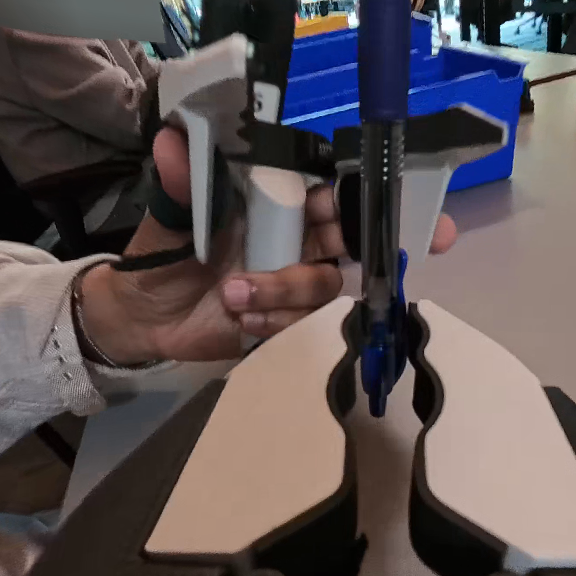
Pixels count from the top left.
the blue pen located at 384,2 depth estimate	3.7 inches
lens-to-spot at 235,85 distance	5.2 inches
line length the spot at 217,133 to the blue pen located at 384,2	3.1 inches
